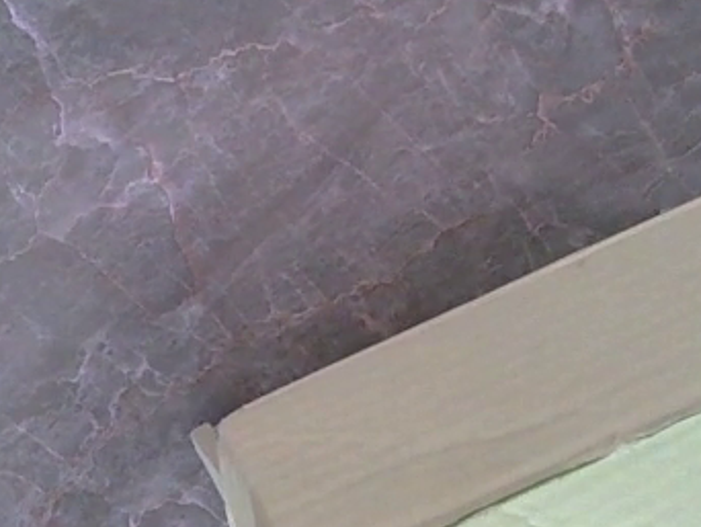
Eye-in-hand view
Say which is nearer to the lens: the box @ (601, 372) or the spot at pixel (97, 13). box @ (601, 372)
Say which is nearer to the lens: the spot at pixel (535, 437) or the spot at pixel (25, 368). spot at pixel (535, 437)
If you stretched a string from the spot at pixel (25, 368) straight to the spot at pixel (331, 296), how long would it be, in cm? 8.3
does the camera sit more than 30 cm from the spot at pixel (138, 220) no
Is the spot at pixel (234, 263) less than 10 cm from the camera? no
Depth estimate for the spot at pixel (331, 296), please. Report lengths in cm. 22.1
What's the 3D distance the spot at pixel (535, 437) to the box @ (601, 372), in cm? 1.4
